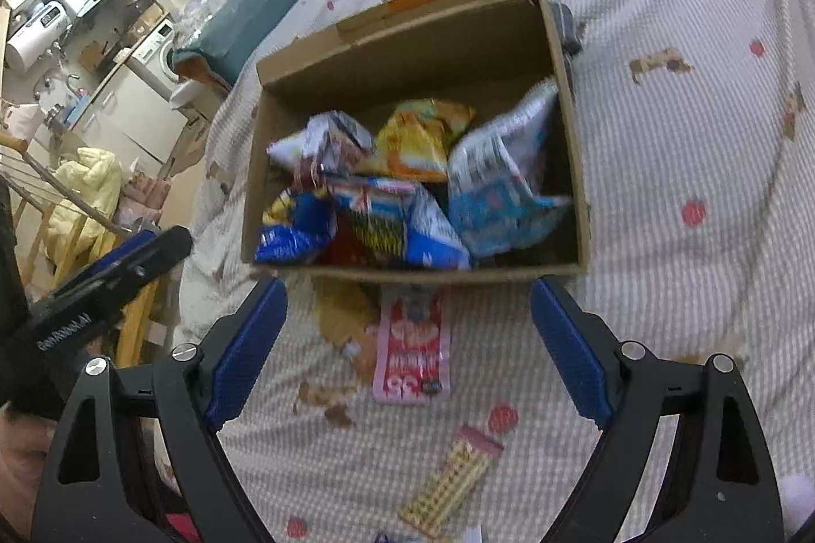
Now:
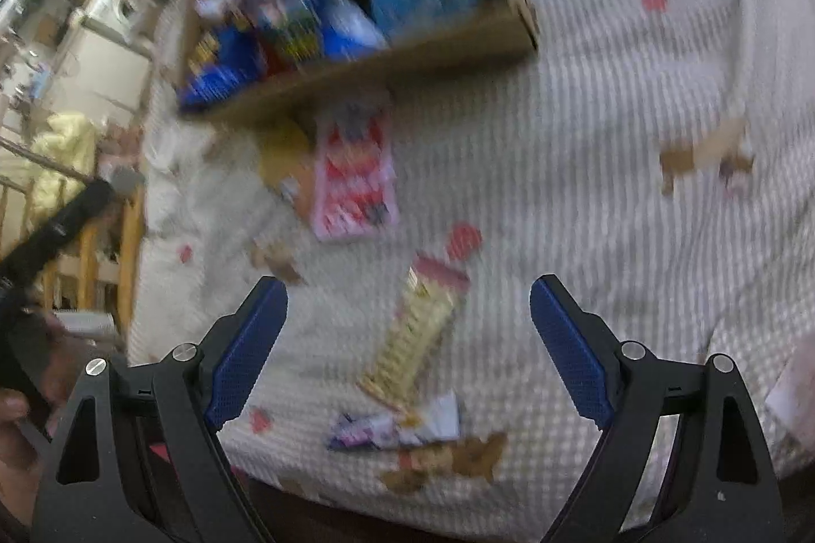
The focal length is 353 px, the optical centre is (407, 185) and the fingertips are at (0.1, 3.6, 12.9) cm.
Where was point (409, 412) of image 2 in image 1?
[440, 538]
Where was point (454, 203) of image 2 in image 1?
[499, 388]
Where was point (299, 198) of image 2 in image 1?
[359, 359]
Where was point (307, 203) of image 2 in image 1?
[366, 366]
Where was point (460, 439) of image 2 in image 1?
out of view
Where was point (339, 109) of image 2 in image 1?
[404, 285]
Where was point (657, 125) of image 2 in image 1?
[674, 335]
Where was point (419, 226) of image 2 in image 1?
[467, 402]
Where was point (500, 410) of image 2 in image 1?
[516, 540]
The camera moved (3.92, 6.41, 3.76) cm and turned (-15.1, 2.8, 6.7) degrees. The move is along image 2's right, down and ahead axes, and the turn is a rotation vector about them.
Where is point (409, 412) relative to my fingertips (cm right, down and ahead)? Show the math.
In image 1: (440, 538)
Lens distortion: too large to triangulate
Depth ≈ 17.3 cm
Right of the camera ≈ 0.1 cm
Down from the camera ≈ 13.1 cm
Offset = (right, down, depth) - fingertips = (0.1, 13.1, 17.3) - (0.1, 3.6, 12.9) = (0.0, 9.5, 4.4) cm
Between the fingers? no
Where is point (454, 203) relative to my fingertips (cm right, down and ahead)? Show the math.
In image 1: (499, 388)
Lens distortion: too large to triangulate
Depth ≈ 20.6 cm
Right of the camera = (x - centre x) * depth / focal length = (454 - 407) * 20.6 / 353 = 2.7 cm
Down from the camera = (y - centre y) * depth / focal length = (203 - 185) * 20.6 / 353 = 1.1 cm
Offset = (right, down, depth) - fingertips = (2.7, 1.1, 20.6) - (0.1, 3.6, 12.9) = (2.6, -2.5, 7.7) cm
Between the fingers? no
